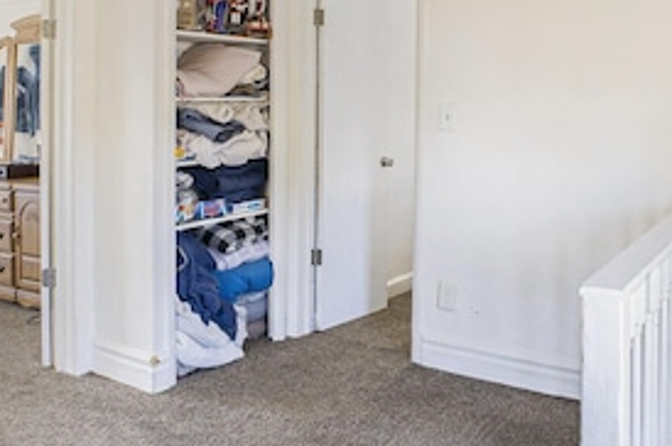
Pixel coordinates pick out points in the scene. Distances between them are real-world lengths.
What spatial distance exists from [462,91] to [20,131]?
3.13 meters

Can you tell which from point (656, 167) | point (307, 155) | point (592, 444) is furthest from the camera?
point (307, 155)

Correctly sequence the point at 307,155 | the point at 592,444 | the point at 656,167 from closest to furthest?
the point at 592,444, the point at 656,167, the point at 307,155

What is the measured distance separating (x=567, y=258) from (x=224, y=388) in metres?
1.50

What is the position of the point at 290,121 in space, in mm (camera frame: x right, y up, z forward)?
(-226, 504, 3962)

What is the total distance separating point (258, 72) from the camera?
12.6 feet

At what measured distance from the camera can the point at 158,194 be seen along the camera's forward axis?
10.7ft

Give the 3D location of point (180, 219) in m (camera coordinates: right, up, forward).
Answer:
(-0.69, 0.02, 3.56)

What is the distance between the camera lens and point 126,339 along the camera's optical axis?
3.42 metres

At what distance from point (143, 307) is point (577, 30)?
2087 mm

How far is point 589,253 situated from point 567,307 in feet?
0.80

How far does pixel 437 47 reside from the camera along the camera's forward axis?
3.59 meters

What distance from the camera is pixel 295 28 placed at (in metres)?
3.91

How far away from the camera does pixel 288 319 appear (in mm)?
4101

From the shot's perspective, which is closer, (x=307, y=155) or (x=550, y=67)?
(x=550, y=67)

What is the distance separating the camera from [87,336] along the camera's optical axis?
3.49 metres

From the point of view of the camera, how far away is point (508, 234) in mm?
3541

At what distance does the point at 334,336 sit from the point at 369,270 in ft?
1.77

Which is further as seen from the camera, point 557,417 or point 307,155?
point 307,155

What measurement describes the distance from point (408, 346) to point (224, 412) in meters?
1.15

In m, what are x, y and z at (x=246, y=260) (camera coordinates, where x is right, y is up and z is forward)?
(-0.42, -0.17, 3.84)

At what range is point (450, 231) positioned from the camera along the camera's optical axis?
12.1 feet
